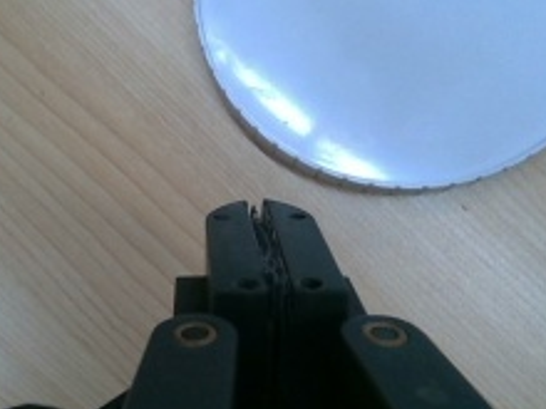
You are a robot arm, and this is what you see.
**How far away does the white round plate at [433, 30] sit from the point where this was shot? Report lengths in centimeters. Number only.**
22.1

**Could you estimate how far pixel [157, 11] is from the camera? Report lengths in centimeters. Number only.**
23.4

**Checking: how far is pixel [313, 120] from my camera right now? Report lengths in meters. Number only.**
0.216

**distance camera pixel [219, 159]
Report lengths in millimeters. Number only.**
228

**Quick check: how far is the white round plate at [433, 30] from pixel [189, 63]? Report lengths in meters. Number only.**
0.099

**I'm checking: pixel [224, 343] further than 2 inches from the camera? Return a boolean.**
true

